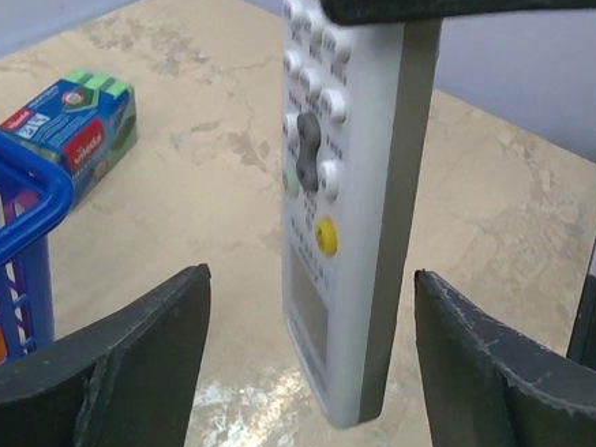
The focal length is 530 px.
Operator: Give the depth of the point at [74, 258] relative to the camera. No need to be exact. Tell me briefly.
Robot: Depth: 475mm.
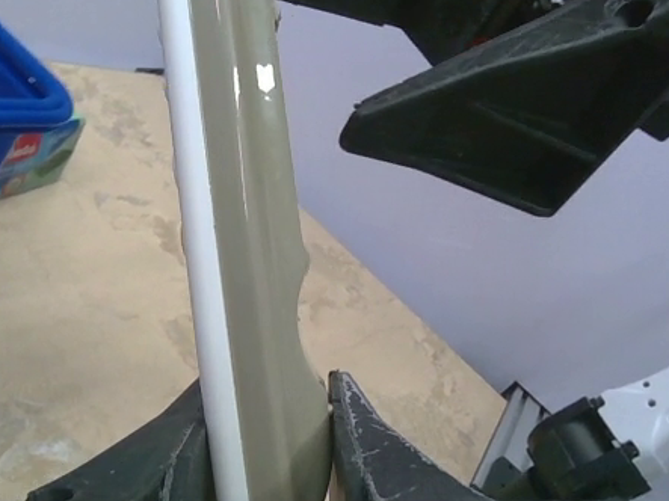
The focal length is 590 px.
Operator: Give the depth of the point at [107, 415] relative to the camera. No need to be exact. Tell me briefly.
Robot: Depth: 389mm.
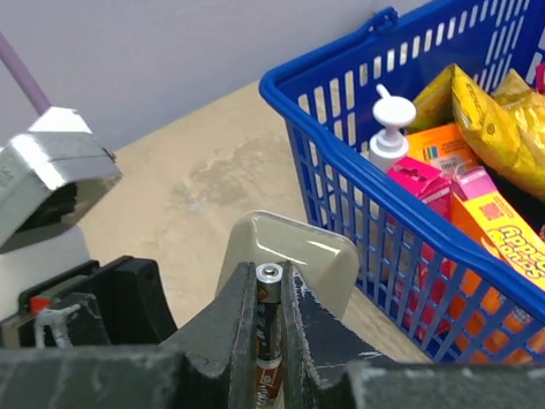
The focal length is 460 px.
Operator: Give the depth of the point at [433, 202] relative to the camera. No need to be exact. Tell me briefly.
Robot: Depth: 314mm.
